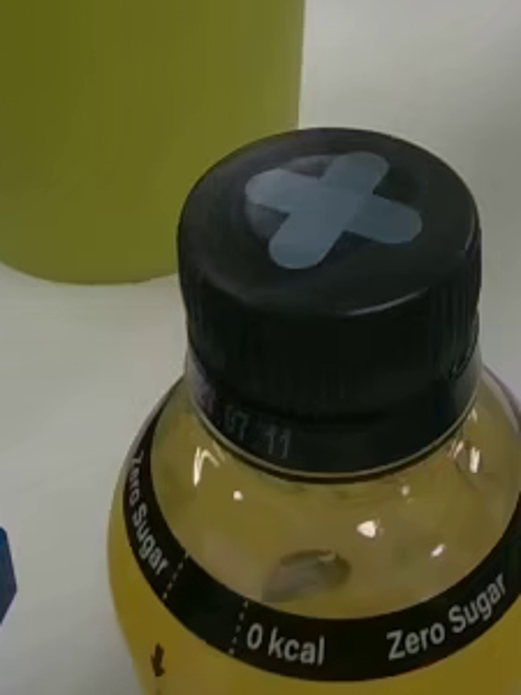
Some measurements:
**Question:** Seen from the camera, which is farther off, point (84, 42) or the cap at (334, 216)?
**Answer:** point (84, 42)

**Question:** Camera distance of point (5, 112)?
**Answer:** around 31.8 cm

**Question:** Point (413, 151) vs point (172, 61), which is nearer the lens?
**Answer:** point (413, 151)

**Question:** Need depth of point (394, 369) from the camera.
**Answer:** around 8.3 cm

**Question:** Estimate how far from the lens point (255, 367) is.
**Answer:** around 8.5 cm

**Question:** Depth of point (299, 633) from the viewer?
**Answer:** around 10.1 cm

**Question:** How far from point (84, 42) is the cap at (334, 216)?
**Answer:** around 23.4 cm

